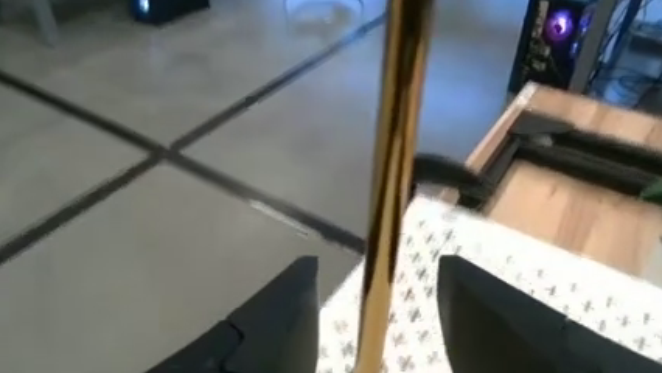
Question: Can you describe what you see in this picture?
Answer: Your two dark gripper fingers are at the bottom with an upright, shiny gold-coloured piece between them, a white surface with small dark marks and some light wood are on the right, and a grey floor crossed by dark lines is on the left.

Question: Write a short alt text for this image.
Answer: Two dark gripper fingers on either side of a shiny golden rod, above a white patterned surface and a grey floor with dark lines.

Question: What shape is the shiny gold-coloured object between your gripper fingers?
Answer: Long and thin, like a rod

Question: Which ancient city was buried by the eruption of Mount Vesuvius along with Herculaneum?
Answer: Pompeii was buried by the eruption in AD 79.

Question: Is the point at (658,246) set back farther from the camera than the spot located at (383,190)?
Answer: yes

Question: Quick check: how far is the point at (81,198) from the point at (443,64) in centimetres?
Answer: 193 centimetres

